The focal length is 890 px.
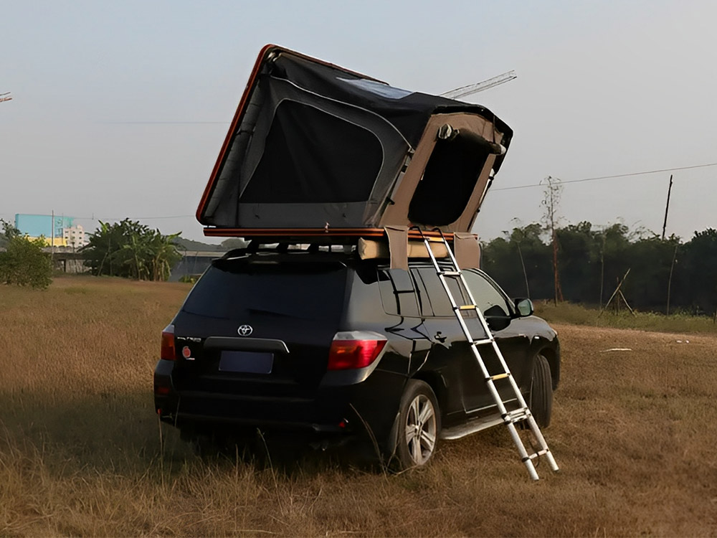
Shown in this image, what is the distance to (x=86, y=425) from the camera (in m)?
8.10

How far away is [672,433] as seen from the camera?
7.70 meters

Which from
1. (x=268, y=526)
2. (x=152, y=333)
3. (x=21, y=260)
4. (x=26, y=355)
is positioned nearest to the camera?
(x=268, y=526)

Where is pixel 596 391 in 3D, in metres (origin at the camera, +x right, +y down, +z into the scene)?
(2.86, 1.47, 10.62)

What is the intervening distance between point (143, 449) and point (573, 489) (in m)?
3.41

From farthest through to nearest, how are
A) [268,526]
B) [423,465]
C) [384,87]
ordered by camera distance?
[384,87]
[423,465]
[268,526]

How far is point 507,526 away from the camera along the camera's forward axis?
16.9 ft

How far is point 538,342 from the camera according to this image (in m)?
8.54

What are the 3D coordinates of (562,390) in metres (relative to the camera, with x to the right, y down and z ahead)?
(2.50, 1.49, 10.84)

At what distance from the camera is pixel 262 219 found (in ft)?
24.2

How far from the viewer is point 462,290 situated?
7711mm

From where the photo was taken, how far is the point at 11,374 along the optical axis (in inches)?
410

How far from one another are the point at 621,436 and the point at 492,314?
5.02 feet

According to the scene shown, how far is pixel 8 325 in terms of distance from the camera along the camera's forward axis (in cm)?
1739

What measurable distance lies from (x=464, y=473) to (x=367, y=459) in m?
0.76

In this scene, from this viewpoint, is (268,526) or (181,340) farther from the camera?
(181,340)

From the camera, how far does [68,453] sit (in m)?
7.02

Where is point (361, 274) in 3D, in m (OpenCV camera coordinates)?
(0.02, 0.04, 6.38)

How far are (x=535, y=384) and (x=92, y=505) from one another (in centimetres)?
452

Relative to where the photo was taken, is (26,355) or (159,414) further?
(26,355)

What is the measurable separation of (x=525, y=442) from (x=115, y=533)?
395cm

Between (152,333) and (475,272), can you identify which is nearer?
(475,272)

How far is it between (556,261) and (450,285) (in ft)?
147
